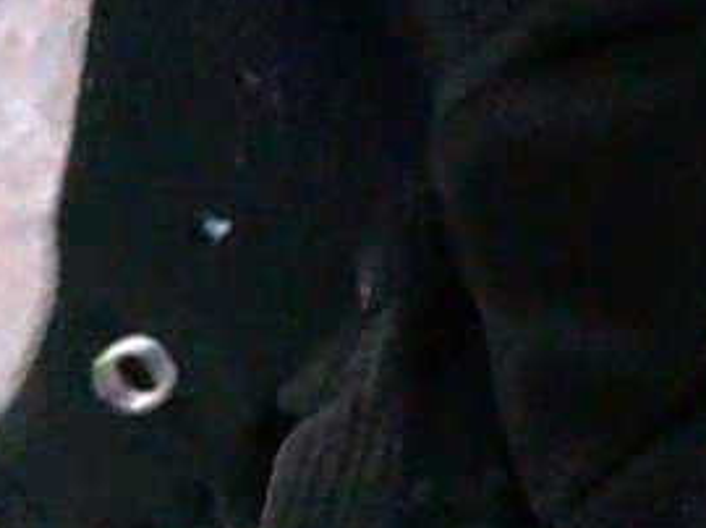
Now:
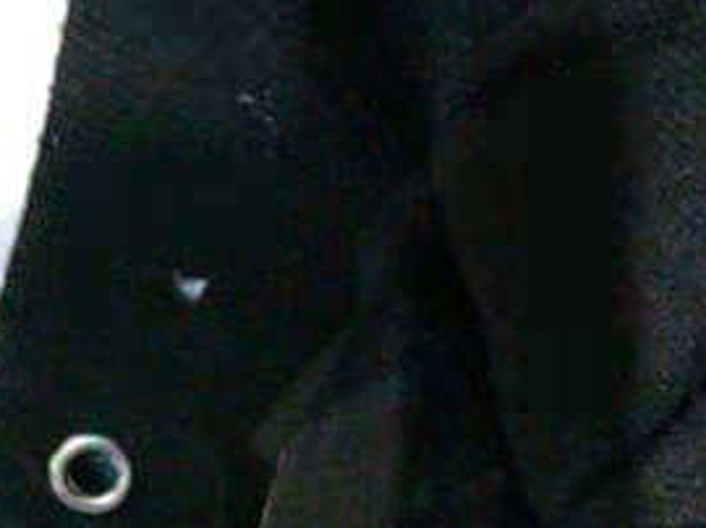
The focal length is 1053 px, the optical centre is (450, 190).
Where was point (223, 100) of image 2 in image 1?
moved
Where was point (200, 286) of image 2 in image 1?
moved
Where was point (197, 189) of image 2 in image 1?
moved
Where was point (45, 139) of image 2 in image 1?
moved
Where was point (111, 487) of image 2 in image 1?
moved
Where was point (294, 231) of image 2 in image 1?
moved
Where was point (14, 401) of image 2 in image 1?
on the gripper
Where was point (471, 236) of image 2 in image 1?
on the gripper
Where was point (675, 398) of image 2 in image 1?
on the gripper
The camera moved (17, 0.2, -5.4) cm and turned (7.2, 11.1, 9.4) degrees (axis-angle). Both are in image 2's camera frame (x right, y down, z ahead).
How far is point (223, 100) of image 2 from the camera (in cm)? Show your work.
Same point in image 1: it moved, so can't triangulate
Depth ≈ 8.7 cm
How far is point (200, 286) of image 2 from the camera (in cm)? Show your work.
Same point in image 1: it moved, so can't triangulate
Depth ≈ 9.7 cm
